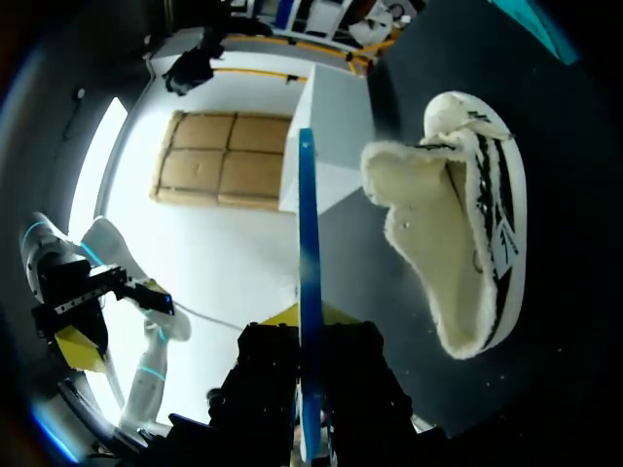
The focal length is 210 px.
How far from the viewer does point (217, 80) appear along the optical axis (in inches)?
61.31

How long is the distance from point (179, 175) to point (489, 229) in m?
1.672

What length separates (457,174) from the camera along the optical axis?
176mm

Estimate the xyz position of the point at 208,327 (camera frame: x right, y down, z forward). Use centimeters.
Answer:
(-78.6, 73.4, 129.7)

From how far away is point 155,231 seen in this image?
1.299 m

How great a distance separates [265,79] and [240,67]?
0.311 metres

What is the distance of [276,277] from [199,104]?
1775 mm

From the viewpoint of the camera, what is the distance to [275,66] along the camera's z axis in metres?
1.572

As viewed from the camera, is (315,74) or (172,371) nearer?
(315,74)

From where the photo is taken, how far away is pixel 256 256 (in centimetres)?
147.4

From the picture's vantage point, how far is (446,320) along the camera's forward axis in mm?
138

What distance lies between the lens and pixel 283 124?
149.4 centimetres

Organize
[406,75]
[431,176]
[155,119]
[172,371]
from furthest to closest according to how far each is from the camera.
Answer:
[155,119] → [172,371] → [406,75] → [431,176]

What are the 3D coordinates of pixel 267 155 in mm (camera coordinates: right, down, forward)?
(-337, -559, 1435)

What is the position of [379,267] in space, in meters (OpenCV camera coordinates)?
(0.115, 0.063, 0.340)

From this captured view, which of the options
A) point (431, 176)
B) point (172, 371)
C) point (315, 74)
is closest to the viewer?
point (431, 176)

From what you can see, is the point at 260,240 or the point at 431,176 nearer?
the point at 431,176

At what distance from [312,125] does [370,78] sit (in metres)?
0.236

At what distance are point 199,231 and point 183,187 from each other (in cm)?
35.3

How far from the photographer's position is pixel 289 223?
155.5 centimetres

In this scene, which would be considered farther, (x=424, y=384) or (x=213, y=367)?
(x=213, y=367)

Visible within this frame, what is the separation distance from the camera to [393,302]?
28.7 centimetres

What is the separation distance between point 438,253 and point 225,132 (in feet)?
5.490
